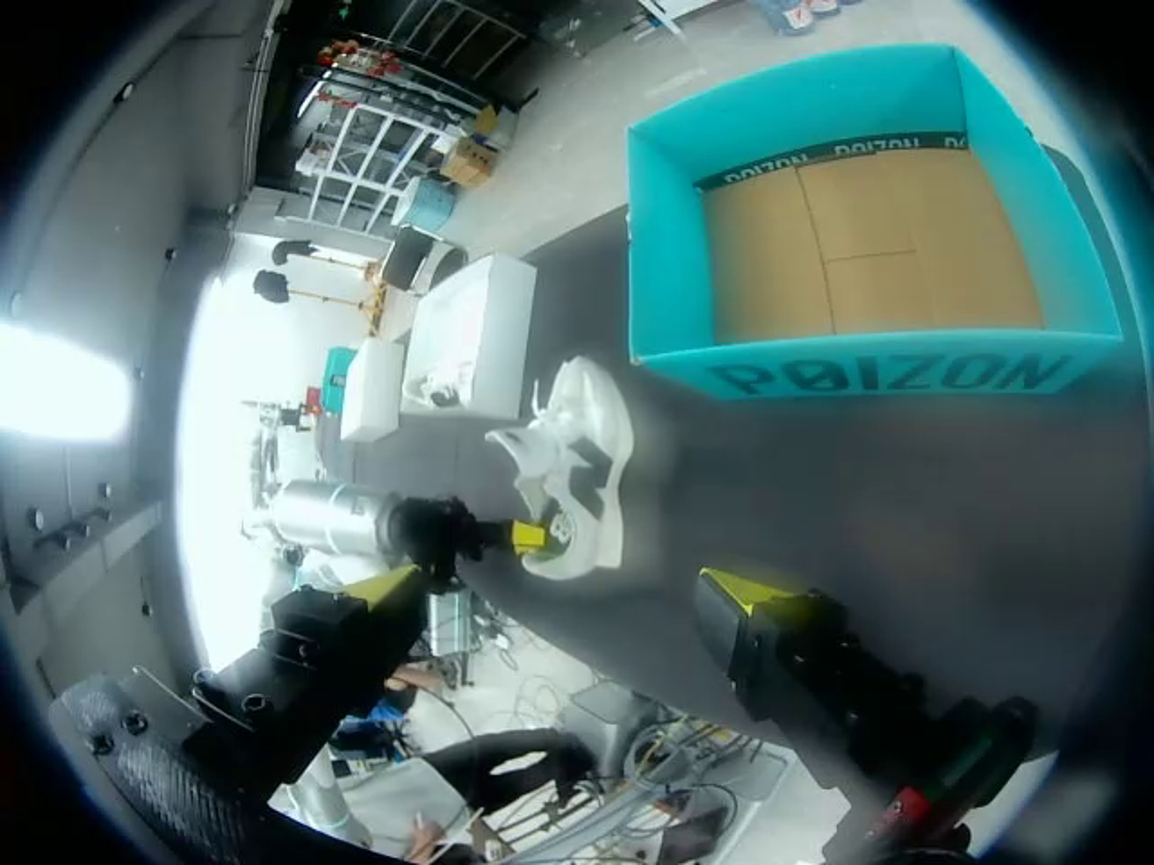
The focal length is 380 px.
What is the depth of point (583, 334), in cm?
56.4
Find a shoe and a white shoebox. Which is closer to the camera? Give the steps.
Shoe: at (570, 455), depth ≈ 44.9 cm
White shoebox: at (455, 337), depth ≈ 73.8 cm
Compare the depths: 44.9 < 73.8
Answer: shoe
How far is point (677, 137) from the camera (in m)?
0.31
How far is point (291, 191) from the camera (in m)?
3.15
